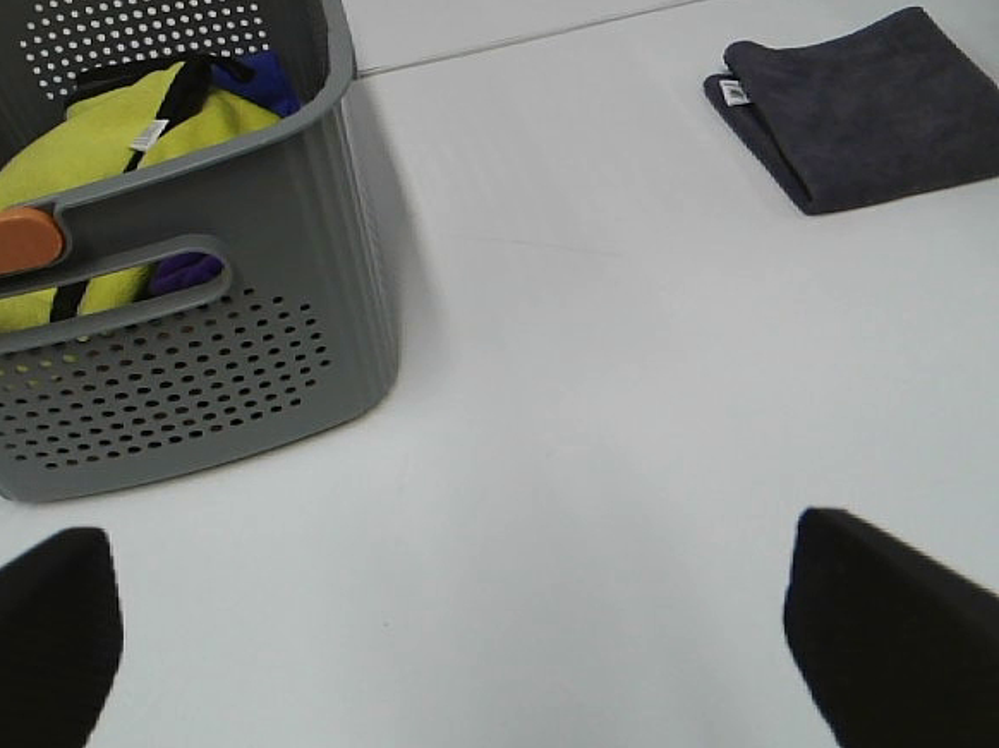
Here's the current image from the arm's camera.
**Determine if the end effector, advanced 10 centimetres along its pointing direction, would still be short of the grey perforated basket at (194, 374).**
yep

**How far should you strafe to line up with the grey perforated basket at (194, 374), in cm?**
It comes to 10.8 centimetres to the left.

